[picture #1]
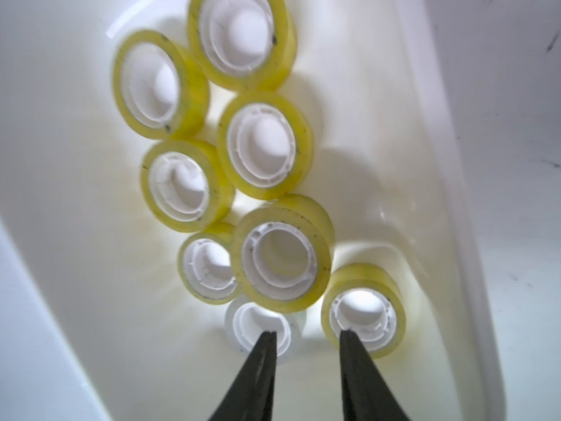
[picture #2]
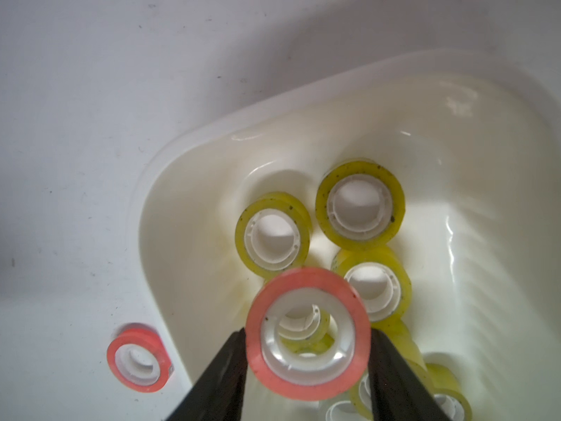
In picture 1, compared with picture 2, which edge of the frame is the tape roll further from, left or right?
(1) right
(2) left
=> 1
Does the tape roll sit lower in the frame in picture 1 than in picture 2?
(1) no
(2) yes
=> 1
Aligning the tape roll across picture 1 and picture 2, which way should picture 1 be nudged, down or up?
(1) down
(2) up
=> 1
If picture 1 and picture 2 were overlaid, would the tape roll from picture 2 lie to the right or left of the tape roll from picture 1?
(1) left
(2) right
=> 2
